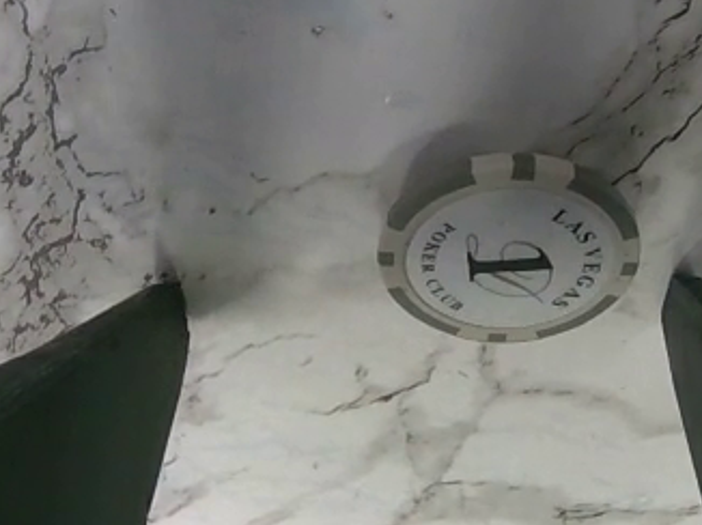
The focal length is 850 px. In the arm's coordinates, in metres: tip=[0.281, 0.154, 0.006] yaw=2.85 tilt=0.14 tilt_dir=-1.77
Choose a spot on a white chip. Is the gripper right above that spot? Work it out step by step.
White chip: pixel (511, 254)
Where the gripper would land: (427, 300)
Gap right in the picture: about 0.014 m
Gap up in the picture: about 0.012 m
Picture right, in the arm's axes = (cos(yaw), sin(yaw)) = (cos(2.85), sin(2.85)) = (-0.958, 0.287)
Picture up, in the arm's axes = (-sin(yaw), cos(yaw)) = (-0.287, -0.958)
Move = gap right * picture right + gap up * picture up = 0.014 * (-0.958, 0.287) + 0.012 * (-0.287, -0.958) = (-0.017, -0.007) m
New position = tip + move = (0.281, 0.154) + (-0.017, -0.007) = (0.264, 0.147) m
Length of the move = sqrt((-0.017)^2 + (-0.007)^2) = 0.018 m
Lined up (within 0.02 m)? 0.018 < 0.02, so yes
